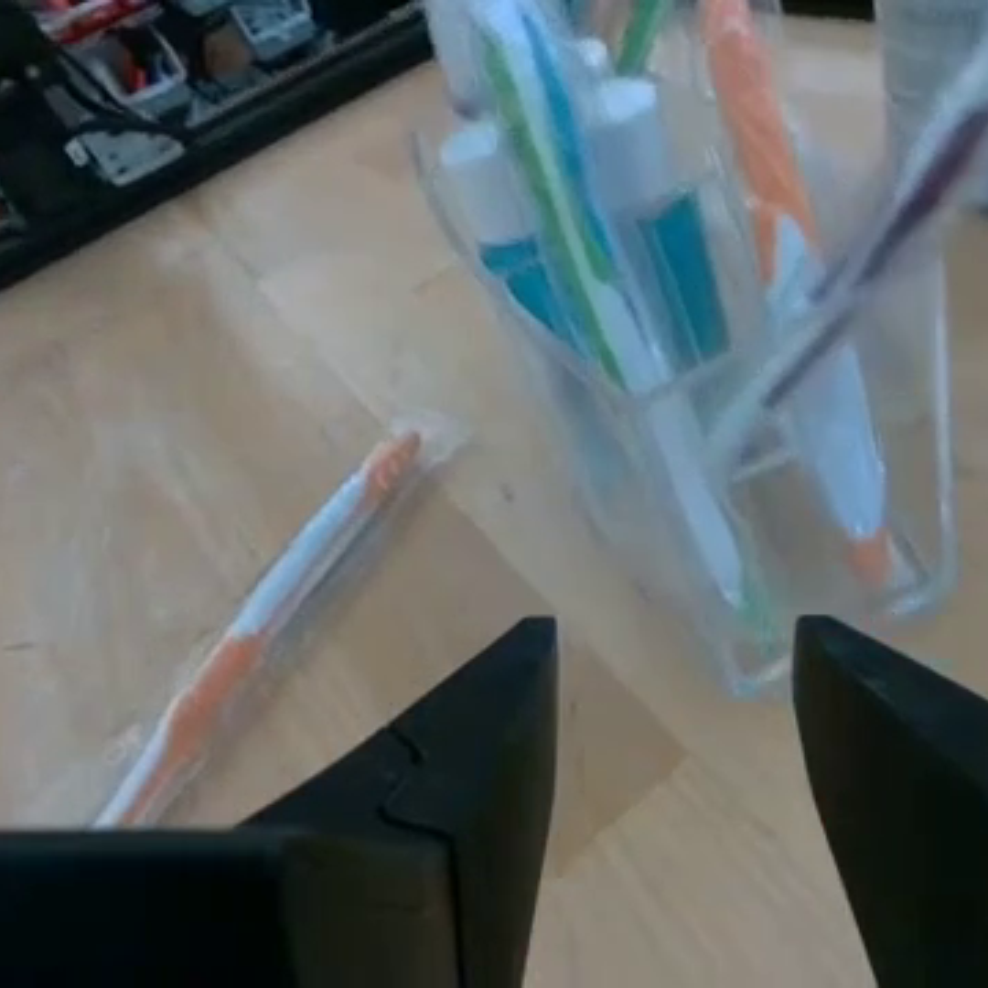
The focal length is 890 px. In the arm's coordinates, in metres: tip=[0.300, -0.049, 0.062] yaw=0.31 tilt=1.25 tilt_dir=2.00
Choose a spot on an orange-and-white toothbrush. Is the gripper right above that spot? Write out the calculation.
Orange-and-white toothbrush: pixel (190, 725)
Where the gripper would land: (787, 894)
Error right in the image ≈ -0.132 m
Error up in the image ≈ 0.055 m
Image right, in the arm's axes = (cos(yaw), sin(yaw)) = (cos(0.31), sin(0.31)) = (0.952, 0.305)
Image up, in the arm's axes = (-sin(yaw), cos(yaw)) = (-0.305, 0.952)
Move = error right × image right + error up × image up = -0.132 × (0.952, 0.305) + 0.055 × (-0.305, 0.952) = (-0.142, 0.012) m
Target = tip + move = (0.300, -0.049) + (-0.142, 0.012) = (0.158, -0.037) m
Distance to move = √((-0.142)² + 0.012²) = 0.143 m
Lined up (within 0.02 m)? 0.143 ≥ 0.02, so no
